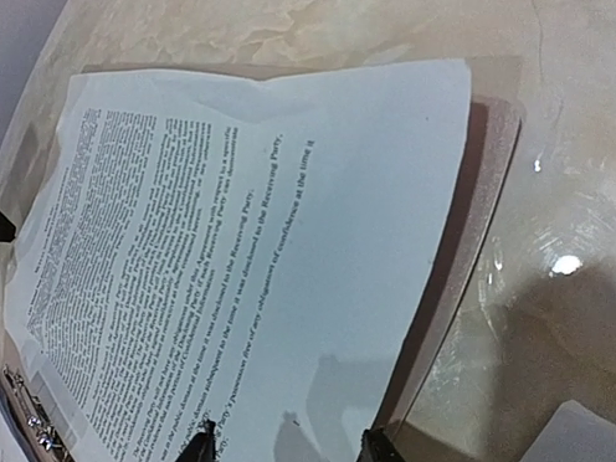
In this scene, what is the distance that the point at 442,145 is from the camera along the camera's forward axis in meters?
0.12

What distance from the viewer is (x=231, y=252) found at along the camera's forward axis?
0.512ft

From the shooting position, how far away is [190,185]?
17.7cm

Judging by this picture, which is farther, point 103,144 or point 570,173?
point 103,144

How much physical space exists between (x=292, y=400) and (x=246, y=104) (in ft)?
0.38

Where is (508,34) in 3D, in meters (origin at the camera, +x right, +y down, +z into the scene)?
(0.063, -0.061, 0.112)

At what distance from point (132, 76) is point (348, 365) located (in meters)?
0.21

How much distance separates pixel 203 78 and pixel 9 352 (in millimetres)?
284

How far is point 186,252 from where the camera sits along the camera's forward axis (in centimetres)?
17.0

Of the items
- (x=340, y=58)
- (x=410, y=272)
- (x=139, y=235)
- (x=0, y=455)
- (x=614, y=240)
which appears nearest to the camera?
(x=614, y=240)

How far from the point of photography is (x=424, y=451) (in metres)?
0.10

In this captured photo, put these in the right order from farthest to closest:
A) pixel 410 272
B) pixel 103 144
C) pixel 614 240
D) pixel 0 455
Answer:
pixel 0 455, pixel 103 144, pixel 410 272, pixel 614 240

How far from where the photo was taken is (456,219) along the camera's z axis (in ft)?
0.37

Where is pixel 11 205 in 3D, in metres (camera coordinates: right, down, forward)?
(-0.281, -0.025, 0.335)

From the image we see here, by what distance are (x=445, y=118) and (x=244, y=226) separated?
0.08m

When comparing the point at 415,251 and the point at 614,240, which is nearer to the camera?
the point at 614,240

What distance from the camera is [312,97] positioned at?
150 millimetres

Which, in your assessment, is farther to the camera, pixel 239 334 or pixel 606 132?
pixel 239 334

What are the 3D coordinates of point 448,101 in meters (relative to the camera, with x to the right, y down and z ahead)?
(0.043, -0.039, 0.119)

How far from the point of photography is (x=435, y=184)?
0.12m

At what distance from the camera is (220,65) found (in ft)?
0.60

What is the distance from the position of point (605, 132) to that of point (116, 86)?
10.22 inches

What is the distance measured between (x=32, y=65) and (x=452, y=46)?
0.52 m
